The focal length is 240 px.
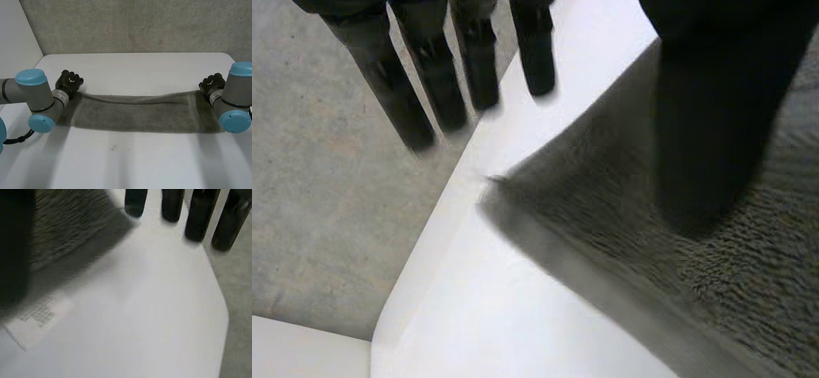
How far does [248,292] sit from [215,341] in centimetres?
19.5

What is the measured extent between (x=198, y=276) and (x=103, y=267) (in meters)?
0.287

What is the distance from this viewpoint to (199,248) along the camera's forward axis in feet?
1.741

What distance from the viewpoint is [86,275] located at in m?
0.206

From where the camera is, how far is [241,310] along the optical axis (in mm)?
592

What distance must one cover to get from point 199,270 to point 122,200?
24.0 centimetres

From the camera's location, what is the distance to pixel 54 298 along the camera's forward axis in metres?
0.174

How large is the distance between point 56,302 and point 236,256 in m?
0.492

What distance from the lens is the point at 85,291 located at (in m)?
0.201

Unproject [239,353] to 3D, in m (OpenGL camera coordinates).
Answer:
(0.316, -0.196, -0.641)

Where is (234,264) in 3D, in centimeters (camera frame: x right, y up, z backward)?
(25.8, 4.6, -55.9)

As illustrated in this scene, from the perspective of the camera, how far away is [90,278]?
0.687 feet

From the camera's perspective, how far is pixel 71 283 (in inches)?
7.48

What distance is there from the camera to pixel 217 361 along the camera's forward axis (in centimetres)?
44.2

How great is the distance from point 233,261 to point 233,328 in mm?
187

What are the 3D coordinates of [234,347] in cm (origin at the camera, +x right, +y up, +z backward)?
(30.1, -17.7, -64.1)

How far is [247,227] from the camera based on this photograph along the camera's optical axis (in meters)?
0.516
